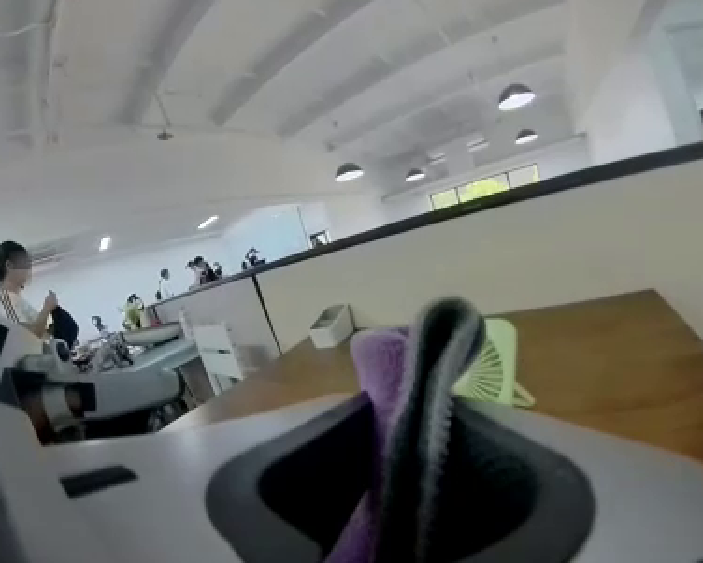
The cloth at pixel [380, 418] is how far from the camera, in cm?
9.5
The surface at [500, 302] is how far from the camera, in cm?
61.1
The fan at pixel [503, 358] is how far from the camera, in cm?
26.7
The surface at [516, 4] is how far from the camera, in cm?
223.7
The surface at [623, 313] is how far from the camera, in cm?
38.0
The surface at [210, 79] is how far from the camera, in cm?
310.8
